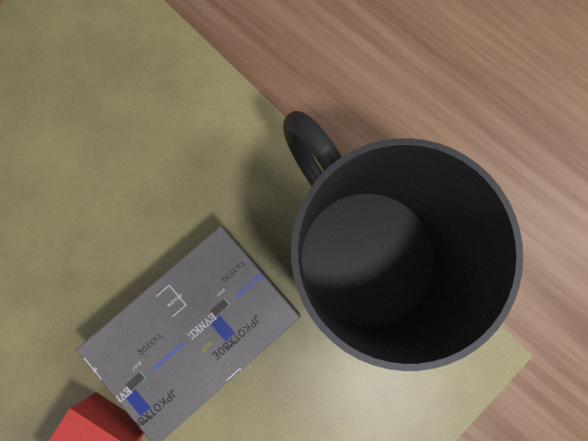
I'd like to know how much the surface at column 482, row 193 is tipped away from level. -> 88°
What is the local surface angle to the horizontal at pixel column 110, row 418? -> 90°
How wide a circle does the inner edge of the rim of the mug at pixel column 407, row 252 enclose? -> 8.5 cm
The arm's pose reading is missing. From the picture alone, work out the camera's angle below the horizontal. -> 84°
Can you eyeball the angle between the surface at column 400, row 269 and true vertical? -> 90°
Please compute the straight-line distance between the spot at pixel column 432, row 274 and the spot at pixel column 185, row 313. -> 14.1 cm
